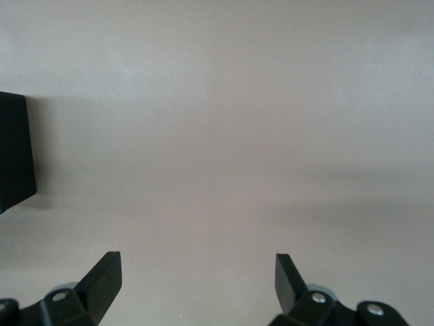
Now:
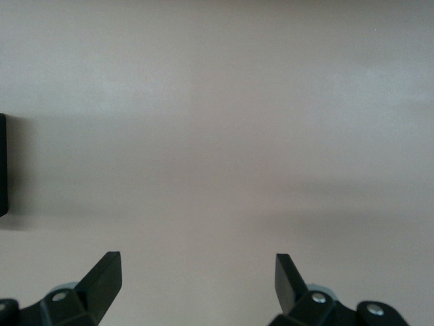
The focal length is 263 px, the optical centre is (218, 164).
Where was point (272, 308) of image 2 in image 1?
hidden
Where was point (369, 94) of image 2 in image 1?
[407, 66]
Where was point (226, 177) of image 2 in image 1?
[247, 161]
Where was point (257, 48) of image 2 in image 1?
[279, 20]
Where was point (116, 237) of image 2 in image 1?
[138, 223]
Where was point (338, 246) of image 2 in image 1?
[369, 233]
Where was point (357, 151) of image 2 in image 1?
[392, 130]
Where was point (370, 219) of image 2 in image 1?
[406, 204]
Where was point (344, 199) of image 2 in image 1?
[377, 183]
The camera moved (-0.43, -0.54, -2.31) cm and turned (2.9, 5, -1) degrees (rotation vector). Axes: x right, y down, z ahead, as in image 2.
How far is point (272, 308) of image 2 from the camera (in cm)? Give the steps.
Same point in image 1: hidden, so can't triangulate
Depth ~ 61.3 cm
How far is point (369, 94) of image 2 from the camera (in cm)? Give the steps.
Same point in image 1: (407, 66)
Lens distortion: small
Without the rotation = (407, 66) rotated by (-2.9, -5, 1) degrees = (373, 89)
Shift in y = 89 - 94 = -5 px, too small to triangulate
Depth ~ 53.4 cm
